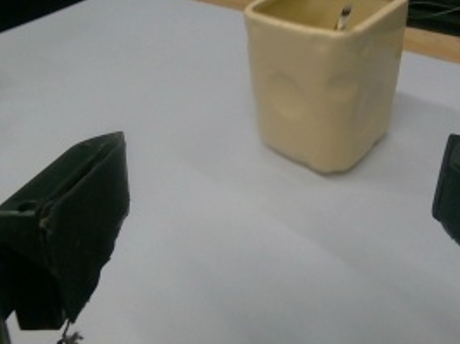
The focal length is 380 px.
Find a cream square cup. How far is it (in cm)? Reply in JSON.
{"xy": [325, 73], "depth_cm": 21.0}
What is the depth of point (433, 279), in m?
0.201
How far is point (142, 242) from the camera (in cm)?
24.2
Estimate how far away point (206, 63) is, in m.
0.420
